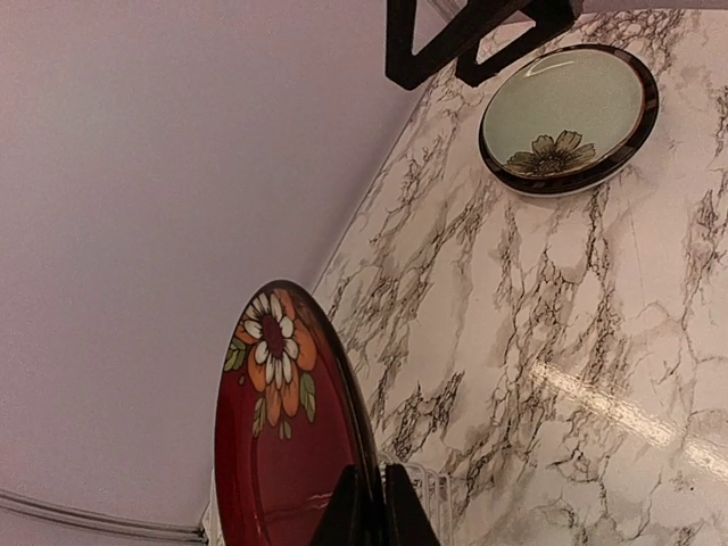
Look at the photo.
1. I need to know if the point at (52, 168) is closer than 30 inches to the camera.
yes
2. How far is the point at (52, 168) located from the point at (514, 199) (inches)?
roughly 23.1 inches
3. what is distance of the point at (94, 236) to the camera
(Unit: inches)
roughly 17.0 inches
4. Guess how far the point at (645, 460) is from the lens. (Unit: inches)
roughly 8.8 inches
5. How far is the point at (615, 290) from where the picture was taken (inches)?
roughly 11.6 inches
6. Does the point at (514, 199) fall at a range of less than 40 inches from the camera?
yes
7. Which is nearer to us in this shot, the point at (627, 164) or the point at (147, 344)?
the point at (627, 164)
